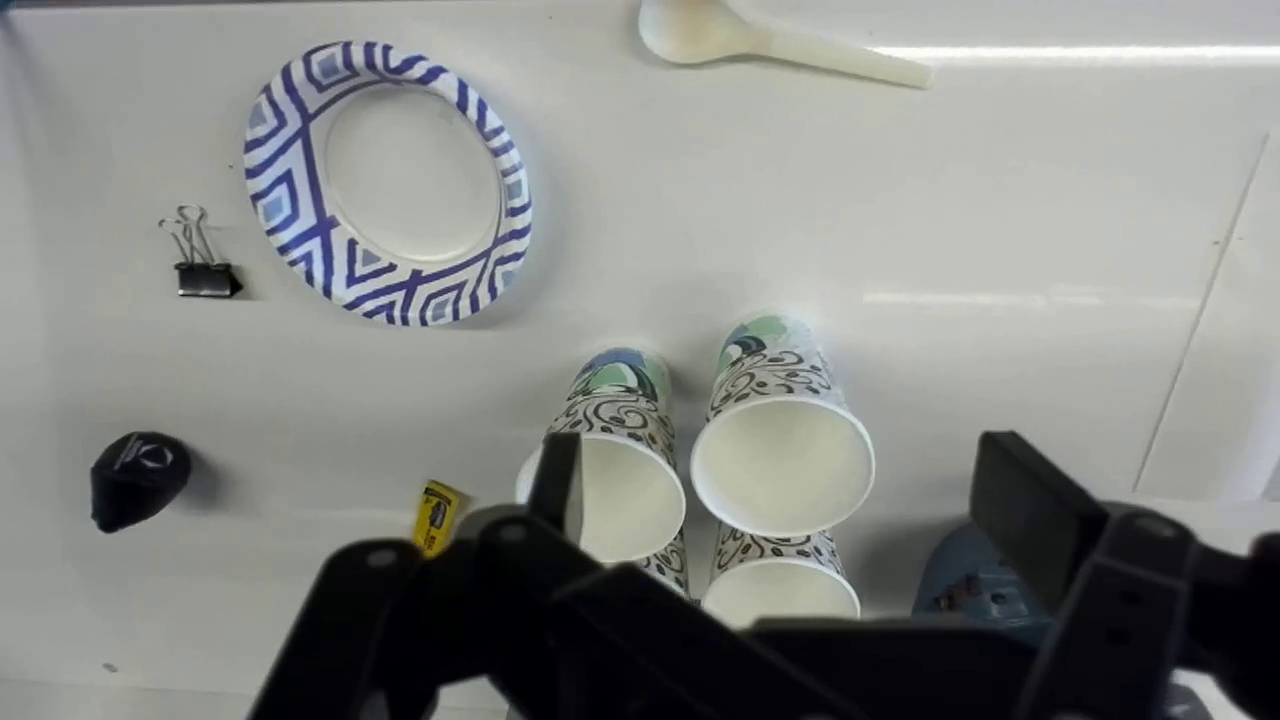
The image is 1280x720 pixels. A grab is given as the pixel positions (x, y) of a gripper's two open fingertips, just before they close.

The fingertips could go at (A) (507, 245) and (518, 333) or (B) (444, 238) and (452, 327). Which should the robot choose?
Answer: B

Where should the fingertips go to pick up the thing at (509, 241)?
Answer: [[459, 239], [513, 298]]

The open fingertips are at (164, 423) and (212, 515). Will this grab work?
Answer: No

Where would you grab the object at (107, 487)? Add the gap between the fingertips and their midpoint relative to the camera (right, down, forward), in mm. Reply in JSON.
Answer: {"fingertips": [[91, 441], [187, 507]], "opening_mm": 75, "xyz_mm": [-353, 76, 514]}

